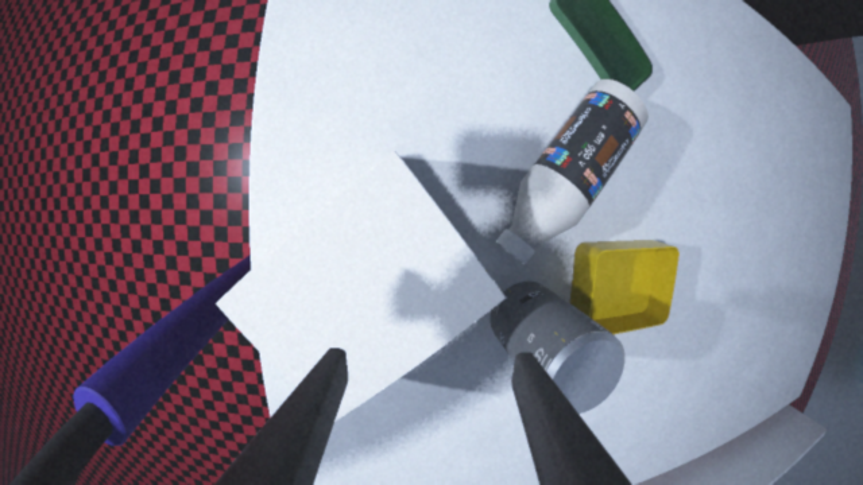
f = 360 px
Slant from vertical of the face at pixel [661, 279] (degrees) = 0
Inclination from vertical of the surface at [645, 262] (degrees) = 90
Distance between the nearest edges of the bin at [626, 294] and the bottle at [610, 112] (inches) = 1.4
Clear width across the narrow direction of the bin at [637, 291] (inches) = 3.2
